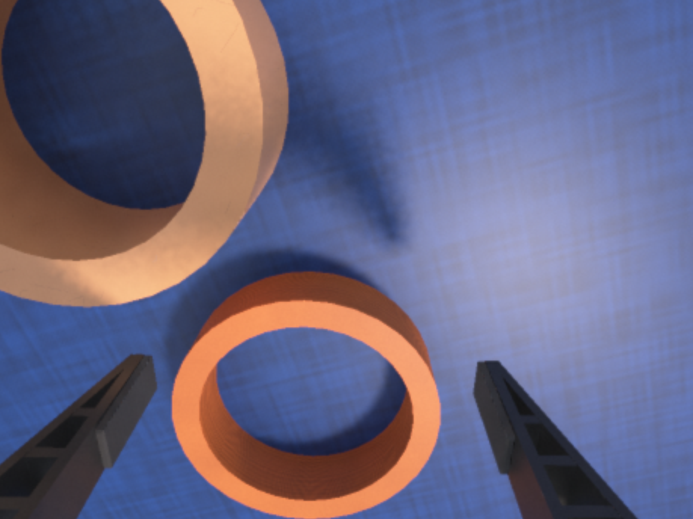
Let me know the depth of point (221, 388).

20.5 cm

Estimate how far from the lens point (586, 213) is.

17.6 cm

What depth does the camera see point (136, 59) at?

16.2 cm

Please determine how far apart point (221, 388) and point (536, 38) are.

16.8 cm

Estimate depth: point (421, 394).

17.6 cm

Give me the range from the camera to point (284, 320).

16.6 cm

